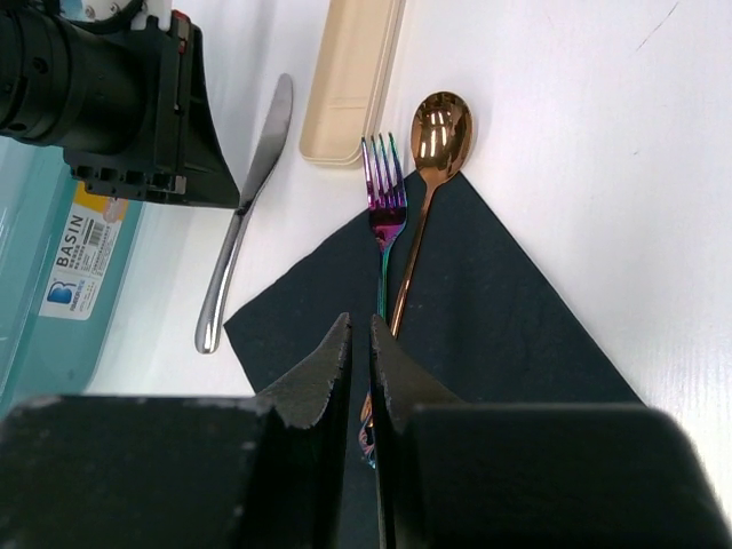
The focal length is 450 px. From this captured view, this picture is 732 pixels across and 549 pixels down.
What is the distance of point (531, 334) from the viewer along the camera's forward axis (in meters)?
0.246

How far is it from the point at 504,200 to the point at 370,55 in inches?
5.94

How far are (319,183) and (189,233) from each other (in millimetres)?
121

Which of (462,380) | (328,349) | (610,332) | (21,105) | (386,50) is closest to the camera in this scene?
(328,349)

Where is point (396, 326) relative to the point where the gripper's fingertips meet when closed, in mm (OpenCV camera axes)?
(20, 14, 124)

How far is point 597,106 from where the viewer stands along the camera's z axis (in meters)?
0.256

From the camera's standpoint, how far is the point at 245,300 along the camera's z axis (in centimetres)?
32.8

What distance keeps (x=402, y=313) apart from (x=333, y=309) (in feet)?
0.160

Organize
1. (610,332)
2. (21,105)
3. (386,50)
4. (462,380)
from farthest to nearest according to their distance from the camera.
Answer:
(386,50) > (462,380) > (610,332) > (21,105)

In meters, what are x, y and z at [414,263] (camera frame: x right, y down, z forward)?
(0.029, -0.006, 0.278)

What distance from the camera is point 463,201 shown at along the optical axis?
0.274 m

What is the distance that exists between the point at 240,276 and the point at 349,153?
12.0 cm

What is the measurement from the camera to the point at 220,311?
33.4 centimetres

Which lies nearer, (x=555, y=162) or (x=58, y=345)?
(x=555, y=162)

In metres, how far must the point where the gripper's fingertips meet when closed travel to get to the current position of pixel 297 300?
0.166

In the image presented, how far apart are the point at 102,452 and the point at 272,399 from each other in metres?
0.049

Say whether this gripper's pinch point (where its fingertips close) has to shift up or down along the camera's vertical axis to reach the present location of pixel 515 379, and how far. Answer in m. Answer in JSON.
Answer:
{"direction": "down", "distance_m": 0.040}

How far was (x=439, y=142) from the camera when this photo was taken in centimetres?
26.3

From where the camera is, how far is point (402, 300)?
0.276 meters

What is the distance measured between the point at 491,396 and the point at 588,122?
166 mm

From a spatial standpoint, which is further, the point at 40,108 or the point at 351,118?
the point at 351,118

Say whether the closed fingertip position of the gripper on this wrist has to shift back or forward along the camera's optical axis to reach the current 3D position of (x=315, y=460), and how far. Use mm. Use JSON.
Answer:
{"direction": "back", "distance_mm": 90}

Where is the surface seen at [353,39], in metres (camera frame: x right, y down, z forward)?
(-0.010, -0.174, 0.331)

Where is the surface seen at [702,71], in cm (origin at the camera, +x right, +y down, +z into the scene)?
(17.9, -10.8, 23.8)

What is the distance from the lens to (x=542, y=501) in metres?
0.030

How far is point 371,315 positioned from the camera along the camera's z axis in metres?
0.285

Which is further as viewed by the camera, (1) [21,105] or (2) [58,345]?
(2) [58,345]
